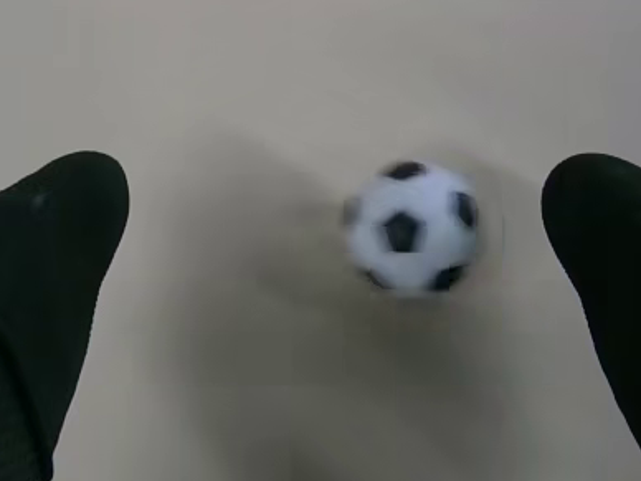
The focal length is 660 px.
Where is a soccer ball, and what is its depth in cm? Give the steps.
Location: (410, 225)
Endpoints: (411, 162), (411, 295)
Size in pixels = 295 - 162 = 133 px
Physical size ≈ 2.3 cm
Distance from the camera = focal length · physical size / size in pixels = 660 · 2.3 / 133 = 11.4 cm
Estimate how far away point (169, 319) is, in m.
0.105
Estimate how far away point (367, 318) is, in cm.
11.0
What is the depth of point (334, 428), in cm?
9.9
